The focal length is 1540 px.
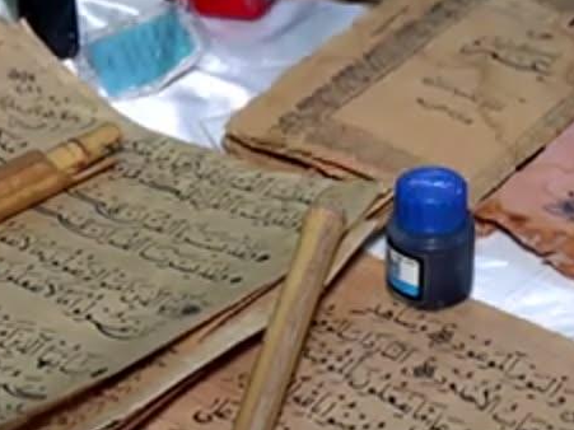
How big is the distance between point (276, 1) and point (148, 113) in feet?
0.43

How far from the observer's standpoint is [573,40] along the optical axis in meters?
0.77

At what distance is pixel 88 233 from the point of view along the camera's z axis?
64 cm

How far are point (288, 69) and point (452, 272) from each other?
0.22 m

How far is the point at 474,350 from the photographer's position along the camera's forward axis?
57 centimetres

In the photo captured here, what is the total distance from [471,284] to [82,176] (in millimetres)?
184

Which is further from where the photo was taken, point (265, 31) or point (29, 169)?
point (265, 31)

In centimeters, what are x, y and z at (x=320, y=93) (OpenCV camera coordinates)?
(2, -6, 73)

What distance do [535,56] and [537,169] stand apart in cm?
10

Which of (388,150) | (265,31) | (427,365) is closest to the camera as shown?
(427,365)

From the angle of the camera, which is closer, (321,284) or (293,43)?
(321,284)

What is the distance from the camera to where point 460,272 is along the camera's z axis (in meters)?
0.59

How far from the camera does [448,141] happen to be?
2.27 feet

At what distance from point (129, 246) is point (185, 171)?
0.07m

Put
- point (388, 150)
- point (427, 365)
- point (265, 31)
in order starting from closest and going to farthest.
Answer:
point (427, 365), point (388, 150), point (265, 31)

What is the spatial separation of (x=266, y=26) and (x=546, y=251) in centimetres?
25

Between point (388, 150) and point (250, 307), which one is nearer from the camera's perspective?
point (250, 307)

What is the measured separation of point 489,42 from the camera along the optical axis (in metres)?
0.77

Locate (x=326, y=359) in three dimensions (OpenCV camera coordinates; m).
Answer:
(0.01, 0.05, 0.56)

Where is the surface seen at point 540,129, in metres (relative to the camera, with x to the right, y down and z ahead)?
(0.12, -0.04, 0.70)

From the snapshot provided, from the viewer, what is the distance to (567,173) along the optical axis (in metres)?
0.68

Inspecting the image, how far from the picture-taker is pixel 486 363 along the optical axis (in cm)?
56

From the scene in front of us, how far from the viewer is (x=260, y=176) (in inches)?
26.5
